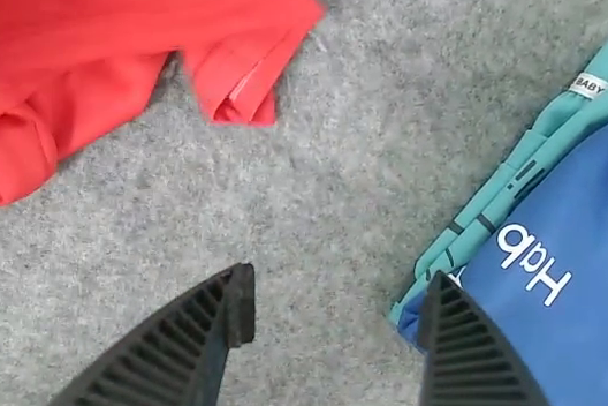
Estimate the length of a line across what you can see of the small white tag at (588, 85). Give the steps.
Actual size: about 1.4 cm
Endpoints: (575, 80), (602, 91)
Size in pixels = sqrt((602 - 575)^2 + (91 - 80)^2) = 29 px
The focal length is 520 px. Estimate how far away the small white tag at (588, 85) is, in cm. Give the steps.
Depth = focal length * actual size / size in pixels = 520 * 1.4 / 29 = 25.1 cm
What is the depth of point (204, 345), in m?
0.103
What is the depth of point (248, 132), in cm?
25.0
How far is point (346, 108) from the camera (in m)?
0.252
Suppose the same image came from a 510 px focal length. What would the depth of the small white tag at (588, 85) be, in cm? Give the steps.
Depth = focal length * actual size / size in pixels = 510 * 1.4 / 29 = 24.6 cm
